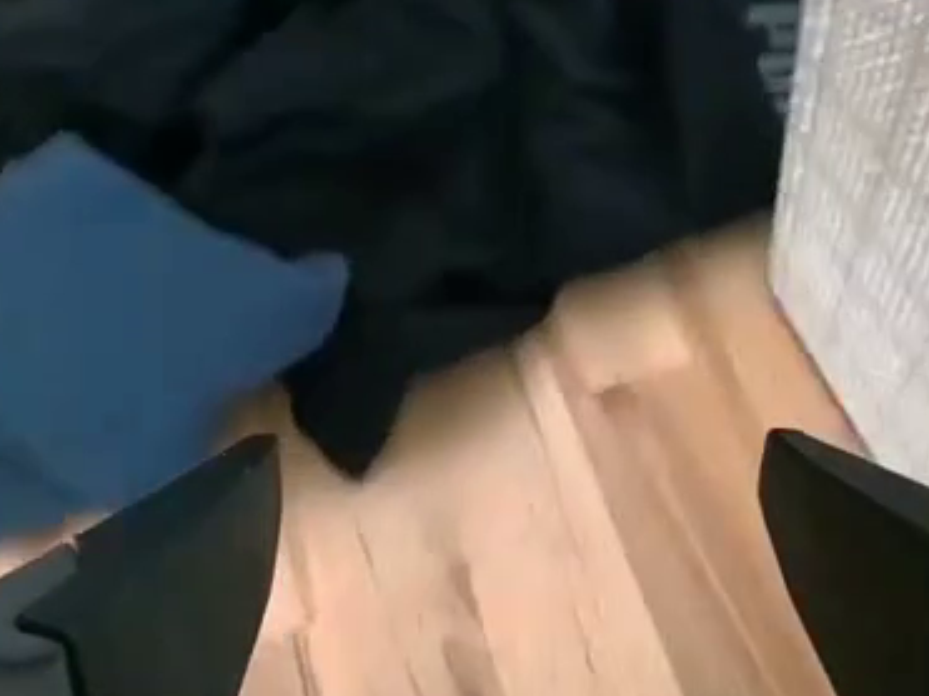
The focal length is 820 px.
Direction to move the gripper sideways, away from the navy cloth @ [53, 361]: right.
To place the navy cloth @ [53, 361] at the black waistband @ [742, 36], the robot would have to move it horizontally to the right in the image.
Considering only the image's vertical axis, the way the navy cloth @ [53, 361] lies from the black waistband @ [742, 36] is down.
